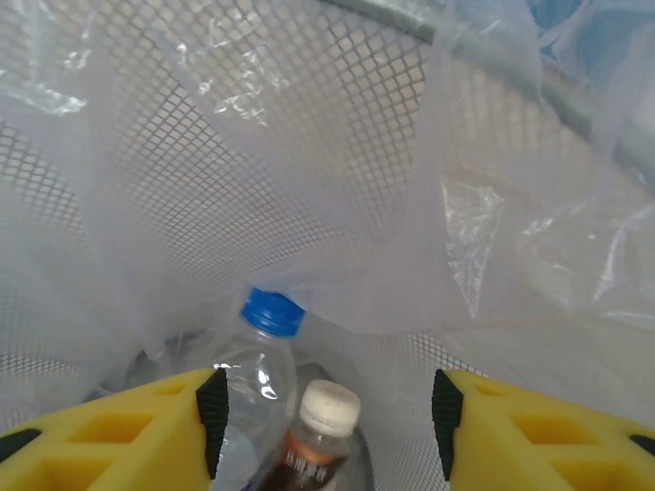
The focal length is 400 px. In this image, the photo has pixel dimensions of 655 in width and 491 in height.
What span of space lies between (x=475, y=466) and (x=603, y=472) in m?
0.019

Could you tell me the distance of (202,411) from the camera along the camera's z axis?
78 mm

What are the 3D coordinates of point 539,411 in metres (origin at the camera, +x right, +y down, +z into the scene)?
(0.038, 0.030, 0.071)

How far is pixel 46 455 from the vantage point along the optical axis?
58 millimetres

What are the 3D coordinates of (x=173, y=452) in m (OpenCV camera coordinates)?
(-0.025, 0.034, 0.065)

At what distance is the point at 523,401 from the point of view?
74 millimetres

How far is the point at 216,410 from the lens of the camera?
8.7 centimetres

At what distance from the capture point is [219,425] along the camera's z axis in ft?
0.295

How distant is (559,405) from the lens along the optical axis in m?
0.072

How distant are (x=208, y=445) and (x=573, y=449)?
0.217ft

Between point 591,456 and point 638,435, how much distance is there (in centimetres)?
1.1

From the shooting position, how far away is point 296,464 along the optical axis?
21.1cm

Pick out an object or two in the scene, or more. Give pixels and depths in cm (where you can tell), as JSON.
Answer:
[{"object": "white-capped bottle", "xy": [325, 409], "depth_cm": 21.3}, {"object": "blue-capped bottle", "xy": [261, 358]}]

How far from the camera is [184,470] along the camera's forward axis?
0.070 m
